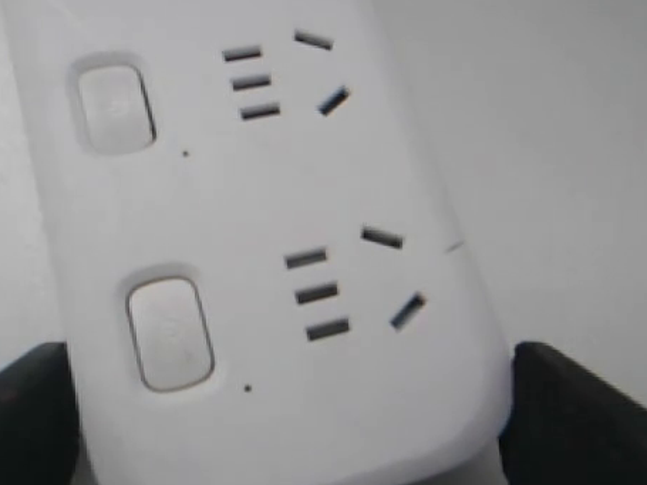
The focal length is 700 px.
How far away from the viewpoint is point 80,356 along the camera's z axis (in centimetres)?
9.7

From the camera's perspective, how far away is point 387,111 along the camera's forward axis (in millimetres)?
117

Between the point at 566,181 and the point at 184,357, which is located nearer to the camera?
the point at 184,357

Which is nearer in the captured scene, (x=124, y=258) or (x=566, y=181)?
(x=124, y=258)

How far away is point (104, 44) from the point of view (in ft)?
0.371

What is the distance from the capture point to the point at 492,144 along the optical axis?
163 millimetres

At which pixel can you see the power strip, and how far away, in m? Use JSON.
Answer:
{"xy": [262, 195], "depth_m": 0.107}

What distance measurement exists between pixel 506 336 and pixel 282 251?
2.50 inches

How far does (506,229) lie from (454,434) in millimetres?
67

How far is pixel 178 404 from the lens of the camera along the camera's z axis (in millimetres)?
95

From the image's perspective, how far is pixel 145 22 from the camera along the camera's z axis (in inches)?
4.54

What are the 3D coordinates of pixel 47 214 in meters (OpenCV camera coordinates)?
(-0.042, -0.004, 0.104)

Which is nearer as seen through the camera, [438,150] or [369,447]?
[369,447]

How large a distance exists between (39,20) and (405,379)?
0.269ft

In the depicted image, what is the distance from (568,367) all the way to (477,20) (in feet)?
0.326

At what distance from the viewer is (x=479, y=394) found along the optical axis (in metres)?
0.102

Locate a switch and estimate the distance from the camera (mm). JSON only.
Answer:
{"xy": [168, 333], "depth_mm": 99}

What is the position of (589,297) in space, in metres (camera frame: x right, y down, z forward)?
(0.057, 0.012, 0.154)

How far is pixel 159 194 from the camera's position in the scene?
0.345 feet
